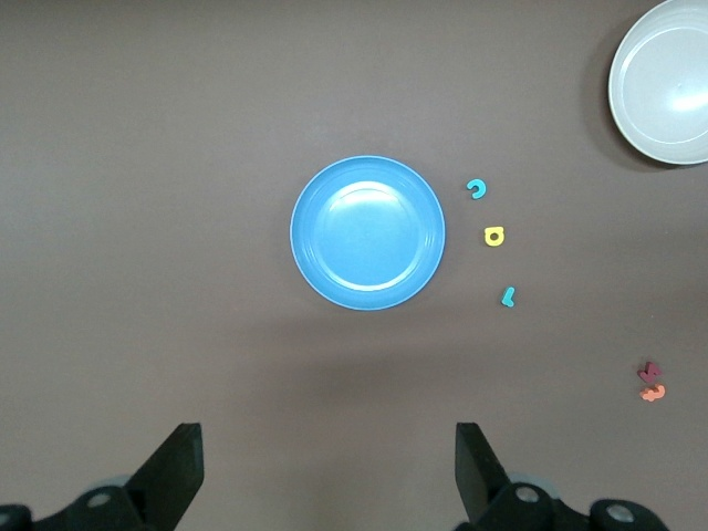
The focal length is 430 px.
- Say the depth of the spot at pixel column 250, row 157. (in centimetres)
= 56.1
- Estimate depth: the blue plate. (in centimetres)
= 56.3
